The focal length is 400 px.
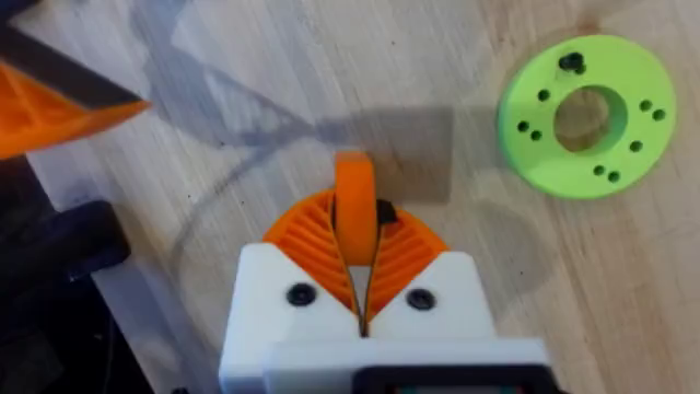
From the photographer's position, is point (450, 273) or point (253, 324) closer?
point (253, 324)

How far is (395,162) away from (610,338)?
7.18 inches

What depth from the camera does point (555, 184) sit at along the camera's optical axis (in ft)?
0.738

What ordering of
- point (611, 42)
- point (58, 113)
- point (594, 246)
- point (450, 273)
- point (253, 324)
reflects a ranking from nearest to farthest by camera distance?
point (58, 113) < point (253, 324) < point (450, 273) < point (611, 42) < point (594, 246)

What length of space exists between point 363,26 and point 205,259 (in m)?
0.187

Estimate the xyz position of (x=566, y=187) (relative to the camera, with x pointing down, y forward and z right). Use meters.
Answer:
(-0.002, 0.224, 0.118)

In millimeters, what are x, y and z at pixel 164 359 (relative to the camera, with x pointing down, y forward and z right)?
(127, 300, -143)

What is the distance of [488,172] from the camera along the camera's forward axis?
0.246m

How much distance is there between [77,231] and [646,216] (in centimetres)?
35.8

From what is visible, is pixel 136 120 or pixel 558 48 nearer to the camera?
pixel 558 48

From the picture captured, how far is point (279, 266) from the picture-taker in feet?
0.498

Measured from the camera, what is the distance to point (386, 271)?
6.31 inches

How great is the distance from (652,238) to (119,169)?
34.5 centimetres

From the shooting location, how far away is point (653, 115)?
0.715 ft

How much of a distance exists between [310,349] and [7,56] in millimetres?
108

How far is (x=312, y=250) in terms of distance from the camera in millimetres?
164

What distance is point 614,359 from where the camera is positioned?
26.3cm

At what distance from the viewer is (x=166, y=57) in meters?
0.251

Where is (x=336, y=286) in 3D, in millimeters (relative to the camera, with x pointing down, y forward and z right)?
(36, 150, -7)

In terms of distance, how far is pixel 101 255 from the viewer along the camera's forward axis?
27.1 cm

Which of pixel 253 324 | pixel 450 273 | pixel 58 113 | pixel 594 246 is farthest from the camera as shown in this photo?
pixel 594 246

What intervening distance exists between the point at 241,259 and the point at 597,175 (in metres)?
0.195

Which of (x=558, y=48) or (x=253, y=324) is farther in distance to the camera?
(x=558, y=48)
